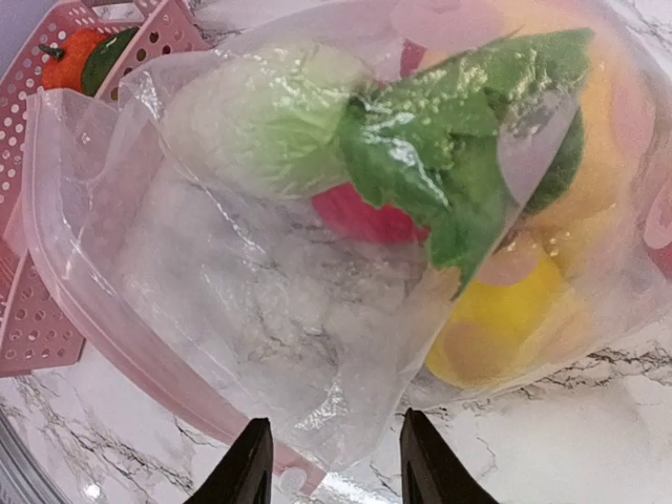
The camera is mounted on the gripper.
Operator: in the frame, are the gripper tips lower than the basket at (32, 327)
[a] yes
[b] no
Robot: [a] yes
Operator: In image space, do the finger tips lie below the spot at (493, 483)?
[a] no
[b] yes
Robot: [a] no
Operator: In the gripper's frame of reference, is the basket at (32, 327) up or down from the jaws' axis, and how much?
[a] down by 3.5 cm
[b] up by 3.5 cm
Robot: [a] down by 3.5 cm
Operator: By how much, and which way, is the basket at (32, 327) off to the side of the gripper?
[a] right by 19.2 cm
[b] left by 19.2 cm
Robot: [b] left by 19.2 cm
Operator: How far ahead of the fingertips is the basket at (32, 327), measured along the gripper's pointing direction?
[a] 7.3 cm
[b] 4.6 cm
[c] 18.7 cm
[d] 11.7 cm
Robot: [a] 7.3 cm
